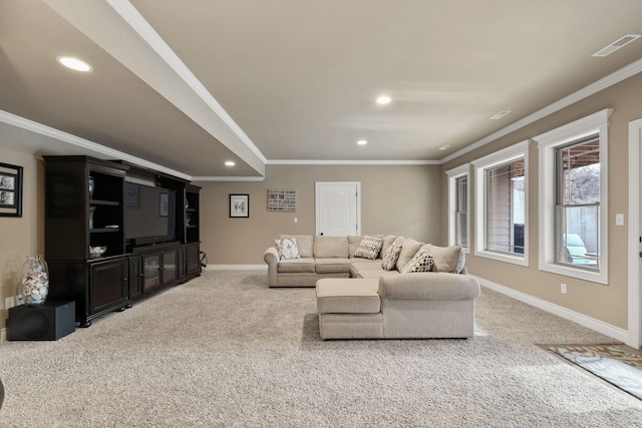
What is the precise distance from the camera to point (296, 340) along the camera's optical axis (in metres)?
2.90

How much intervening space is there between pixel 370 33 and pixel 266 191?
16.8 ft

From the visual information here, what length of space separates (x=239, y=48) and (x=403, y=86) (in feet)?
5.35

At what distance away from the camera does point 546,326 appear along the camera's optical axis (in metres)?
3.28

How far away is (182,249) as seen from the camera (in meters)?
5.57

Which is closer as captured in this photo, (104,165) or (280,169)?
(104,165)

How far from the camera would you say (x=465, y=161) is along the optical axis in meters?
5.94

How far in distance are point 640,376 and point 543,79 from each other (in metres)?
2.57

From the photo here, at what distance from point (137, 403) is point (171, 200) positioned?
13.9ft

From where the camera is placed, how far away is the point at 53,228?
11.1 ft

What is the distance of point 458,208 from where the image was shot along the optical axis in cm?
657

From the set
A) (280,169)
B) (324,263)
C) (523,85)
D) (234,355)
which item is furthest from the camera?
(280,169)

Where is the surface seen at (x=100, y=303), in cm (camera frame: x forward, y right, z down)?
(353, -248, 101)

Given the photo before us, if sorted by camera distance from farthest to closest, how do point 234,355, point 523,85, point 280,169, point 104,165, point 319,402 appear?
point 280,169
point 104,165
point 523,85
point 234,355
point 319,402

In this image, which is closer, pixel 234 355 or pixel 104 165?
pixel 234 355

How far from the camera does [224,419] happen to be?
176 cm

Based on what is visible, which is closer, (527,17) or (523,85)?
(527,17)

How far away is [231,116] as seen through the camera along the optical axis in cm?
404

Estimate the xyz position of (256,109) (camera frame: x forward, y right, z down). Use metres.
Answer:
(3.76, -0.78, -1.25)

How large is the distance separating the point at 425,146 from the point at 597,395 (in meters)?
4.51

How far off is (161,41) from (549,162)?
171 inches

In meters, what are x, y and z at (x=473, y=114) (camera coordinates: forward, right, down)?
(4.00, 1.95, -1.27)

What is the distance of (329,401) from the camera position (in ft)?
6.33
